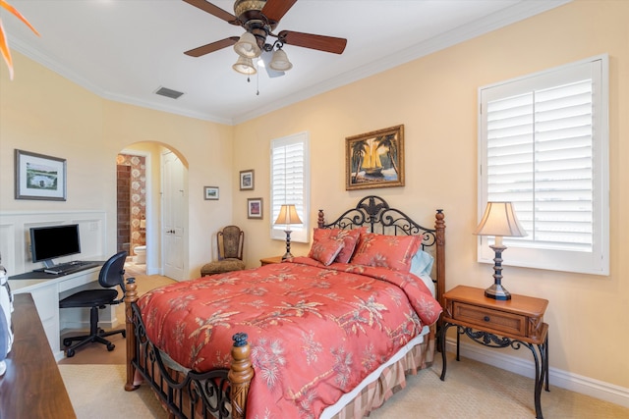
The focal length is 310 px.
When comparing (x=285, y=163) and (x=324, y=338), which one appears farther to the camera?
(x=285, y=163)

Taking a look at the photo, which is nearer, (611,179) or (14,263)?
(611,179)

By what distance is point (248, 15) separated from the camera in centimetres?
204

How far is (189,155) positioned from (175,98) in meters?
0.94

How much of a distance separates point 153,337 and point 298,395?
3.66ft

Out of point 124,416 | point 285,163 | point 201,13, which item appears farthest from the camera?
point 285,163

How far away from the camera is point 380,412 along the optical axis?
2.10m

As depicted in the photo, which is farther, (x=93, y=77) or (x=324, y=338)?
(x=93, y=77)

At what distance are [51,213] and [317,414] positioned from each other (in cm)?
353

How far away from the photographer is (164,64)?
3.46 meters

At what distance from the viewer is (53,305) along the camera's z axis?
283cm

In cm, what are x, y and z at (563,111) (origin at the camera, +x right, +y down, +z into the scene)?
(191, -75, 234)

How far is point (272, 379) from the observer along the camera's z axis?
4.45 feet

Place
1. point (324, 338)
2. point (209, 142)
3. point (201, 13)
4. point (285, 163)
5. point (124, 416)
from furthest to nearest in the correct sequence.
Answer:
point (209, 142)
point (285, 163)
point (201, 13)
point (124, 416)
point (324, 338)

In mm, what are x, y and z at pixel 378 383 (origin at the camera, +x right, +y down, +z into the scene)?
(433, 1170, 2053)

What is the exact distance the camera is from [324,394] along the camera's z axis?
5.08 ft

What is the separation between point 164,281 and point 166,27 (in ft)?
14.6

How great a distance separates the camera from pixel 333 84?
392cm

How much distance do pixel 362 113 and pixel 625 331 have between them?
9.79ft

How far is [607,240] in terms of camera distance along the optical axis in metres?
2.17

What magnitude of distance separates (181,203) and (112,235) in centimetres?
139

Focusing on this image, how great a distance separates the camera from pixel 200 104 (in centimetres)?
479

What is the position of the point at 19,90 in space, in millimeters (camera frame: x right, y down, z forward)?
(-2879, -1159, 2975)
